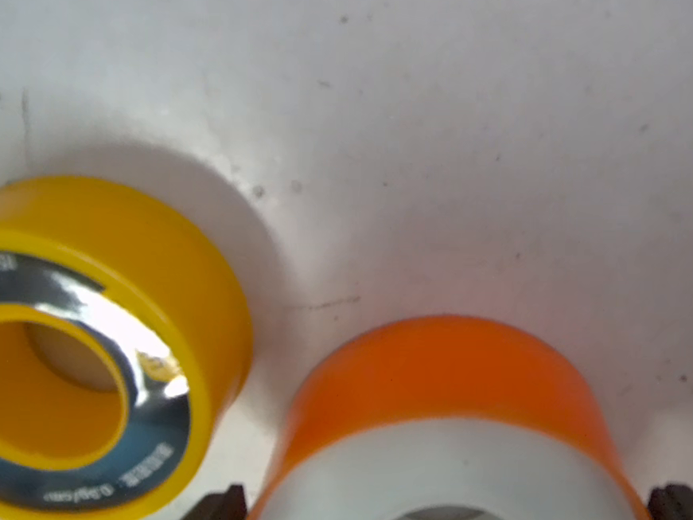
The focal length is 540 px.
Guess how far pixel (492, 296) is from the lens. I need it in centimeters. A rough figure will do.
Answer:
10 centimeters
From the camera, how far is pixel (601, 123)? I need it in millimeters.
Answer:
82 millimeters
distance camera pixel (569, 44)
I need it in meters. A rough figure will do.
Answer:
0.08 meters
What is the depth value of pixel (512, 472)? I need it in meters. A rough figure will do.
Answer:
0.08 meters
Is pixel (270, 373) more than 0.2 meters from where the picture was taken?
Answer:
no
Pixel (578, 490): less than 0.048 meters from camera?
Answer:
no
